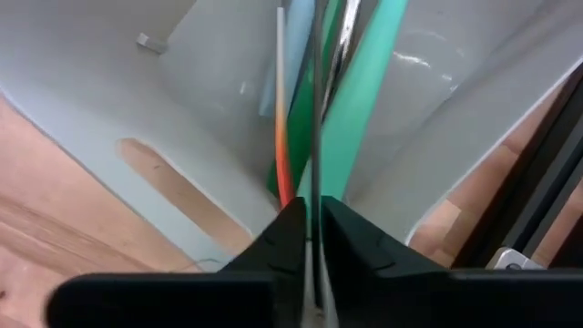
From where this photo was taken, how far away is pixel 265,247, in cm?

6.8 cm

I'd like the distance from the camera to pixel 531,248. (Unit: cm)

15.3 cm

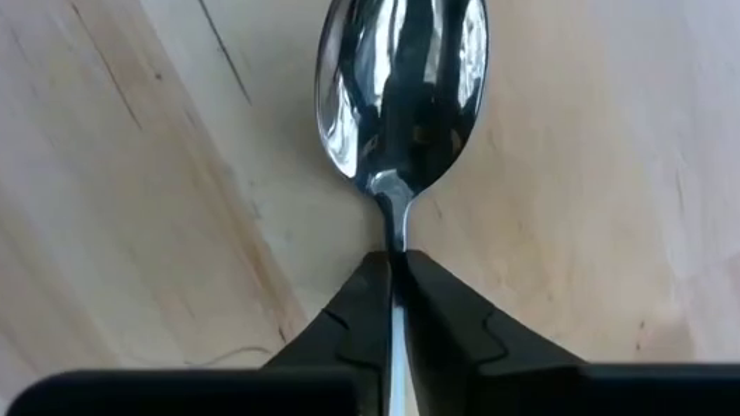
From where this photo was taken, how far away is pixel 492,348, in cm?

6.3 cm

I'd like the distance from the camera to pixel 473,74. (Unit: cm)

8.2 cm

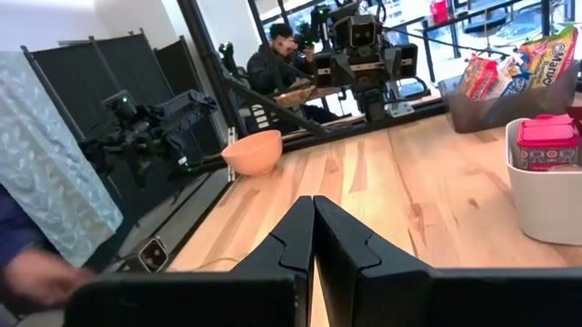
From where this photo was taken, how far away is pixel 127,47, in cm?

308.2 cm

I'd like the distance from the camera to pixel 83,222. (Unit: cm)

222.5 cm

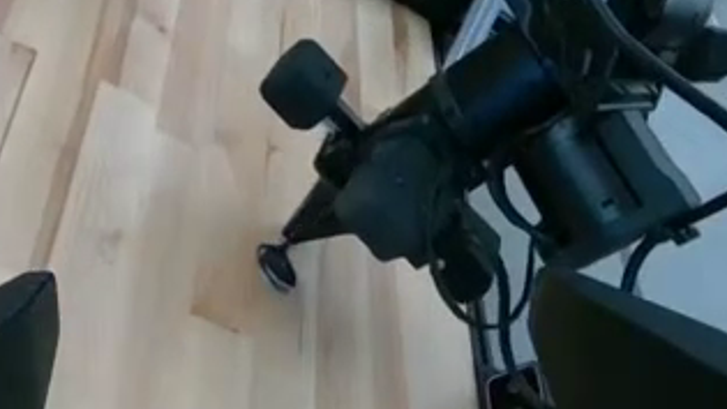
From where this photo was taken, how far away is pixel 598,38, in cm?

37.0 cm

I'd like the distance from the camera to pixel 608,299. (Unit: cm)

10.0 cm

